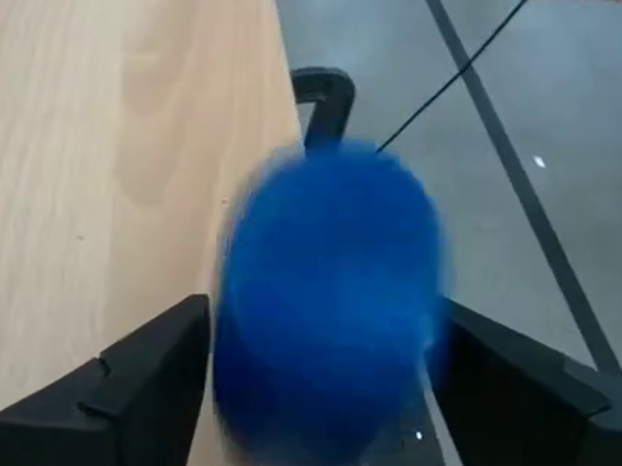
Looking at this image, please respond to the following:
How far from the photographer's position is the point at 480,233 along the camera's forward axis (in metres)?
1.492

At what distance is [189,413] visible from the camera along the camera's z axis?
0.285 feet

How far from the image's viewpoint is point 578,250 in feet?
5.018

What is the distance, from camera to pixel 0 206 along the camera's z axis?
178mm

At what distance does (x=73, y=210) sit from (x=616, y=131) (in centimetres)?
211.4

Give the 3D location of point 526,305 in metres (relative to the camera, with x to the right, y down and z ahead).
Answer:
(0.585, 0.197, 1.389)

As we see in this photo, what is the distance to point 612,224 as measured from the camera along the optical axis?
63.57 inches

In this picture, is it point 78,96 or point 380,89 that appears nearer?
point 78,96

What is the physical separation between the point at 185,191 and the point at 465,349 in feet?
0.460

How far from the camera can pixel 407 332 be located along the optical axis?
0.078 metres

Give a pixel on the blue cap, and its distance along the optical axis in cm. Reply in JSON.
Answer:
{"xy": [327, 309], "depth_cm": 7.7}

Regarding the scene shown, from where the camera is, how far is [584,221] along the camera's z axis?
1596 mm

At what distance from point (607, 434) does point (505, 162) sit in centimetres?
174.3

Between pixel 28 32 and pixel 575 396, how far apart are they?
0.885 feet

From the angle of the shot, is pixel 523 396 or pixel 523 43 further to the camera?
pixel 523 43

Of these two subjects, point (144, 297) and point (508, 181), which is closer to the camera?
point (144, 297)

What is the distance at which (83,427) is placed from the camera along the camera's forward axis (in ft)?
0.169

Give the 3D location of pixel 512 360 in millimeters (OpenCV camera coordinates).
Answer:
(30, 19, 76)
